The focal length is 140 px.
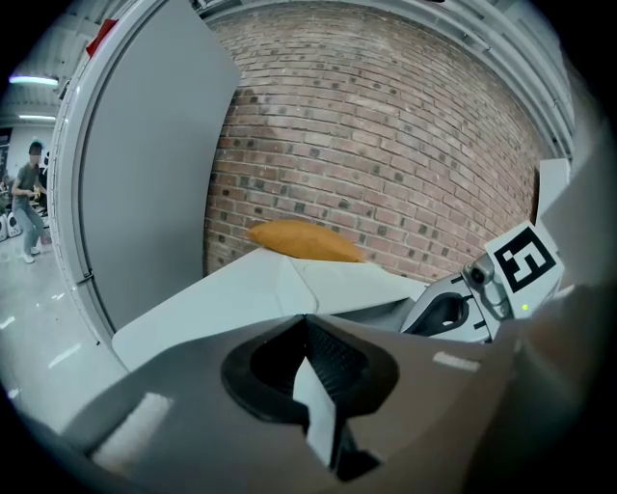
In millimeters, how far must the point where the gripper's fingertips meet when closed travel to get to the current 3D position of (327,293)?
111

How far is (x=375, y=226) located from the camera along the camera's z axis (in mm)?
584

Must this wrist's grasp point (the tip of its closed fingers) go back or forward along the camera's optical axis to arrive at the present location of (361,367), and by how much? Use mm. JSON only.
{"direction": "back", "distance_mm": 61}

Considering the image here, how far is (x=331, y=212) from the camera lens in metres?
0.594

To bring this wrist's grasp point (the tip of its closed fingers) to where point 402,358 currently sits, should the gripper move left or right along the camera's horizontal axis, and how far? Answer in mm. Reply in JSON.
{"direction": "right", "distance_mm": 29}

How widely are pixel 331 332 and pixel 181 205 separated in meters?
0.645

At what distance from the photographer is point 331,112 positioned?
1.597ft

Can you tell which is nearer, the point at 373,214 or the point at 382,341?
the point at 382,341

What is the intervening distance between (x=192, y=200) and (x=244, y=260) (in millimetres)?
378

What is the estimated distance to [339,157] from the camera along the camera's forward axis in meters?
0.534

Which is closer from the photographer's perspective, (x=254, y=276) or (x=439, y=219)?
(x=254, y=276)

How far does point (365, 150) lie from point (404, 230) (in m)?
0.377

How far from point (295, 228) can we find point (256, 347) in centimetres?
42.9

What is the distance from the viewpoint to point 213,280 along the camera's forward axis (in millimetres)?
282

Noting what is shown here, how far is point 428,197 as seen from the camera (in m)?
0.520

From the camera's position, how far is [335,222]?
1.975 feet

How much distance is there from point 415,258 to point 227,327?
0.760 metres

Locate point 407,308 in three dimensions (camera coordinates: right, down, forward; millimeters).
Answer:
(213, 134, 256)

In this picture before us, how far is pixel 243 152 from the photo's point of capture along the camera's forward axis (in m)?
0.572

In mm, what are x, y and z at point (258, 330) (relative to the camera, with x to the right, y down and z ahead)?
(-27, 49, 74)

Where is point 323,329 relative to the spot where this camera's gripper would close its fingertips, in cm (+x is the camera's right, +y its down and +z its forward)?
(0.3, -0.2, -2.9)

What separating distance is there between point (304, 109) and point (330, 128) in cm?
15.1

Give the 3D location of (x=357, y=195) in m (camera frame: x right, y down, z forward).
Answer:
(0.210, -0.203, 0.563)

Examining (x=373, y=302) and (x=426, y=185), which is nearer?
(x=373, y=302)

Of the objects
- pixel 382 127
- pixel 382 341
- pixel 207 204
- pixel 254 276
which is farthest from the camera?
pixel 207 204

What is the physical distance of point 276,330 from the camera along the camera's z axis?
0.254 feet

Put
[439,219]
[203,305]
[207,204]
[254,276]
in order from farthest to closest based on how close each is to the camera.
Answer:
[207,204] → [439,219] → [254,276] → [203,305]
